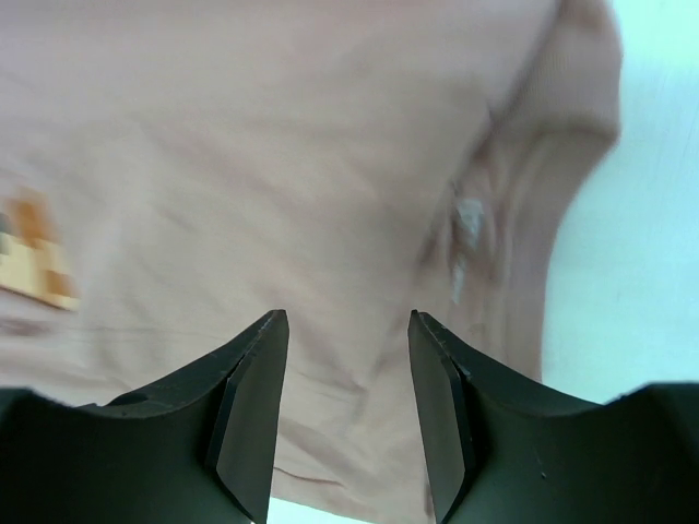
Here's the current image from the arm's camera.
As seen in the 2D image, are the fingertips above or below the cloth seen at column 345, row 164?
In the 2D image, the fingertips are below the cloth seen at column 345, row 164.
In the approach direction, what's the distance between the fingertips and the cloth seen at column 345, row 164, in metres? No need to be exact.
0.09 metres from the fingertips.
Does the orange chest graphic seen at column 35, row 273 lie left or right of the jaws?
From what I can see, left.
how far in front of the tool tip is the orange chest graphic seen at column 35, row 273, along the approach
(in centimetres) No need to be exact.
7 centimetres ahead.
